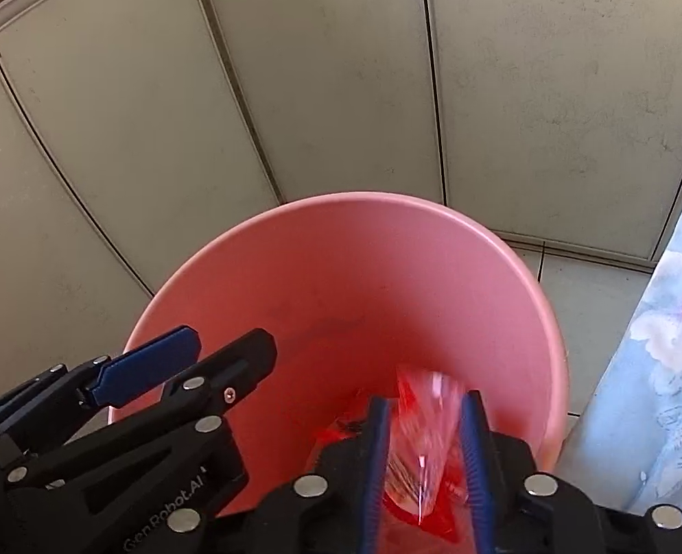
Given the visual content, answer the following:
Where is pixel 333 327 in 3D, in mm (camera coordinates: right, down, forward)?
(-6, 38, 322)

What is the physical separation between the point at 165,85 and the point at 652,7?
2.277 ft

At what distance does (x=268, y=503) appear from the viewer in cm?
7.2

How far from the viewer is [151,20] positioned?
1.699ft

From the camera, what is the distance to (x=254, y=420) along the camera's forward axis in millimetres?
301

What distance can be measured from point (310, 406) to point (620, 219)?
57.9 centimetres

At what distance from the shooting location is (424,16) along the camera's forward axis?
1.611ft

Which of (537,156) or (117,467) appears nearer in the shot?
(117,467)

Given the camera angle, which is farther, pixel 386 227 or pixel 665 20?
pixel 665 20

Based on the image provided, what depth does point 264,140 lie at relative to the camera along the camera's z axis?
0.81 m

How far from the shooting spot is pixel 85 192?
20.04 inches

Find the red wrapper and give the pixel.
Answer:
[422, 456]

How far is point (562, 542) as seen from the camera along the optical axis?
0.05 meters

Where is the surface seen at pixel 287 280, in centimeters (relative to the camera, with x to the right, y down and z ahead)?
(-3.6, 0.2, 28.3)

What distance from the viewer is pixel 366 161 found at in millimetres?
750

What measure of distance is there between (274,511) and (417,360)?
26.0 cm

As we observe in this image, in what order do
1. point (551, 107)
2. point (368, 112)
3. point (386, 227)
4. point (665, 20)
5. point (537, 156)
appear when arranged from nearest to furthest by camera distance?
point (386, 227) → point (665, 20) → point (551, 107) → point (537, 156) → point (368, 112)

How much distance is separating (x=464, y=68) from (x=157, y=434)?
23.07 inches
